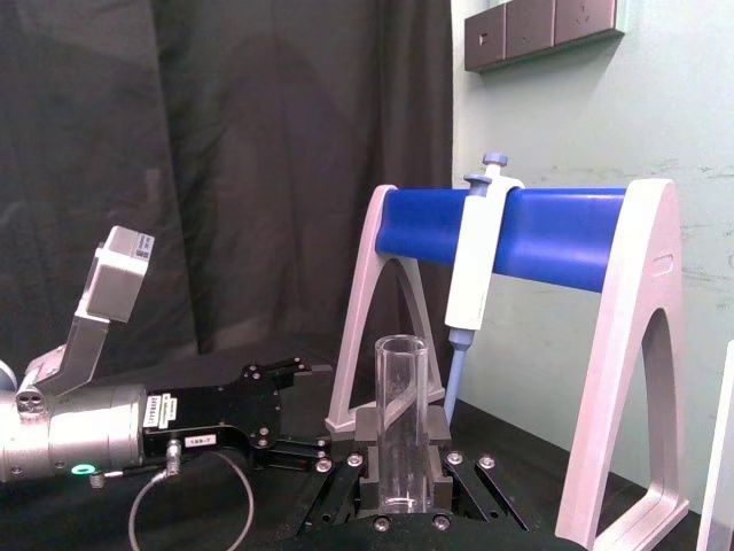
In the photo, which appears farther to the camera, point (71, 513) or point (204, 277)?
point (204, 277)

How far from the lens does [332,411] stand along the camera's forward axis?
0.53m

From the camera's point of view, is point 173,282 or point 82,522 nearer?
point 82,522

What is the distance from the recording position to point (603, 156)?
0.68 metres

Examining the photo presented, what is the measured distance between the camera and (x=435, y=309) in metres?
0.94

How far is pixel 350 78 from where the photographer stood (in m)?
0.79

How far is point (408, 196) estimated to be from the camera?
18.28 inches

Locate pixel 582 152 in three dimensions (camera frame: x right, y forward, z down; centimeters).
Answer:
(33.7, 70.2, -19.4)

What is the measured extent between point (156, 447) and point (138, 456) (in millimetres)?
13

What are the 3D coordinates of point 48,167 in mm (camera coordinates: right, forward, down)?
(-421, 593, -145)

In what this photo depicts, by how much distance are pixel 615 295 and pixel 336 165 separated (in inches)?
24.31

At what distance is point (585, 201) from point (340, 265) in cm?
59.2

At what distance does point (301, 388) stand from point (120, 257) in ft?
1.42

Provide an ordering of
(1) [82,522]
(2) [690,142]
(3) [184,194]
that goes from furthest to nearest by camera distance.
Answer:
(3) [184,194]
(2) [690,142]
(1) [82,522]

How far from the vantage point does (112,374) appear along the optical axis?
0.70 metres

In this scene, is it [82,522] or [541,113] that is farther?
[541,113]

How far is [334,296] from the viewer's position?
0.87 m

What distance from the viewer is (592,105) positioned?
67.9 cm

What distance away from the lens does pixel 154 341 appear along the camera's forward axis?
721mm

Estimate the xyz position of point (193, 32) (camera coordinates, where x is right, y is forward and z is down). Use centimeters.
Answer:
(-25.4, 65.8, -35.8)

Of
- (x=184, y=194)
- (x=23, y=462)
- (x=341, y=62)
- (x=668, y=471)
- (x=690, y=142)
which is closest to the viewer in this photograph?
(x=23, y=462)

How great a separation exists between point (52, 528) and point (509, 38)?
0.86 meters

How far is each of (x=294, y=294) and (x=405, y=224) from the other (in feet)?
1.41
